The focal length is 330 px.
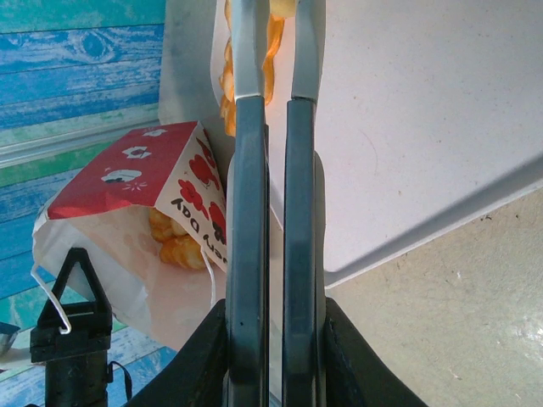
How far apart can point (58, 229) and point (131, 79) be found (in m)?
0.440

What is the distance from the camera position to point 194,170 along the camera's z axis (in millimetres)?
408

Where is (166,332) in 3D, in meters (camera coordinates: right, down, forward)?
(-0.128, 0.160, 0.404)

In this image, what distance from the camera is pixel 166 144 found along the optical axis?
431mm

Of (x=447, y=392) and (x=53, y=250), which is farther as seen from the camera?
(x=53, y=250)

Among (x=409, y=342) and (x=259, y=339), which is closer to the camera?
(x=259, y=339)

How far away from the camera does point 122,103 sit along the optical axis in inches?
30.07

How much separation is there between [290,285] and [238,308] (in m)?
0.012

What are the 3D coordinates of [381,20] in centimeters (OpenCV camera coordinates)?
(5.6, -9.3, 16.9)

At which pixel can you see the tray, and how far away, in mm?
(408, 127), 176 mm

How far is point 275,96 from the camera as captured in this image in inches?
11.39

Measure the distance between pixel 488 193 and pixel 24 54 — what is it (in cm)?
65.7

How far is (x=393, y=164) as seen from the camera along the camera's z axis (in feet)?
0.638

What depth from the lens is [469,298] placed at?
18.0 centimetres

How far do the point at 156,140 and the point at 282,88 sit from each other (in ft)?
0.780

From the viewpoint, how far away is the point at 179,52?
0.509 m

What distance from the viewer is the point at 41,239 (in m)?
0.345
